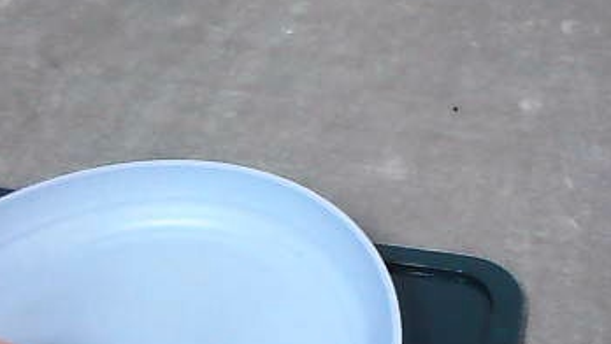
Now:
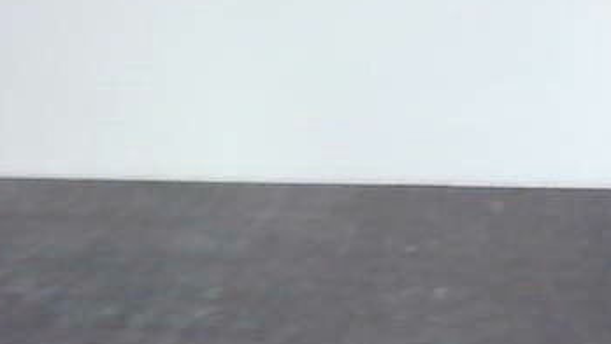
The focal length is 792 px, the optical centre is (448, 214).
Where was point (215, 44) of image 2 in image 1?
out of view
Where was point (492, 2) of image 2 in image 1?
out of view
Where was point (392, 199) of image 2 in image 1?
out of view
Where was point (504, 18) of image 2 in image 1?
out of view
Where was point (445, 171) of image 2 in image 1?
out of view
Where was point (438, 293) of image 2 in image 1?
[567, 27]
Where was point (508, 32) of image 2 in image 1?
out of view
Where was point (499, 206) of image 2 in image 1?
out of view
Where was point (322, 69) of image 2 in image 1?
out of view
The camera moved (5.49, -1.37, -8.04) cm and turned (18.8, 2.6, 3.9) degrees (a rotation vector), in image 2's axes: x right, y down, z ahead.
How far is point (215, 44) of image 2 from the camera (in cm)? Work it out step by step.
Same point in image 1: out of view, so can't triangulate
Estimated depth ≈ 70.7 cm
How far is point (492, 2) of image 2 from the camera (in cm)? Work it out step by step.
Same point in image 1: out of view, so can't triangulate
Estimated depth ≈ 67.6 cm
